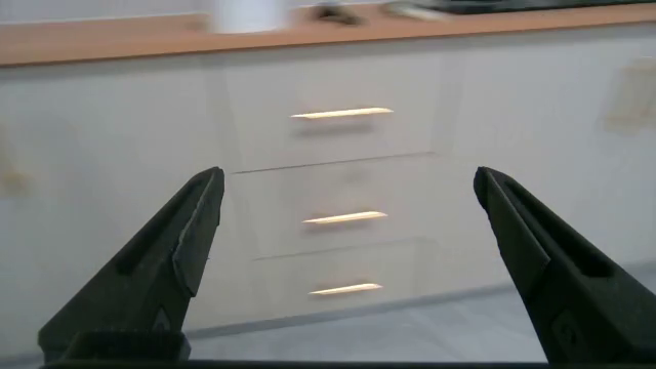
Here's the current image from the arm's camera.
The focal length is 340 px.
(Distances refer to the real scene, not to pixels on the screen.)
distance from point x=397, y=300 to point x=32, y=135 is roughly 82.2 cm
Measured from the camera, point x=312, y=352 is 81.5 cm away.
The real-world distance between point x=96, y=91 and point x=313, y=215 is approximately 40.0 cm.
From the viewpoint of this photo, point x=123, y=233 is 61.5 cm away.
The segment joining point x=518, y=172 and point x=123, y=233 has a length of 77.7 cm.
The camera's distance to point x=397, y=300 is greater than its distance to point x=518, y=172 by 19.7 cm.
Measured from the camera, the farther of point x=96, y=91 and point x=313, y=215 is point x=313, y=215.
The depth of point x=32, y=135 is 49.4 cm.
